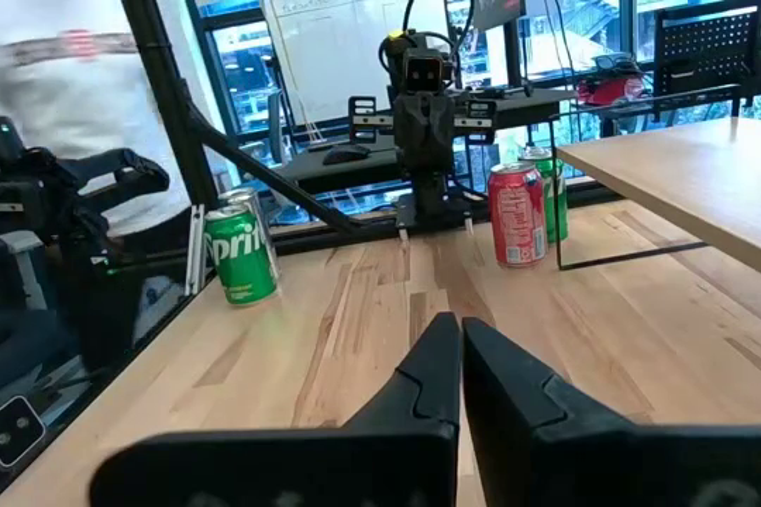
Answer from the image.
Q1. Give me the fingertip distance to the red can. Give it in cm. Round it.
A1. 44 cm

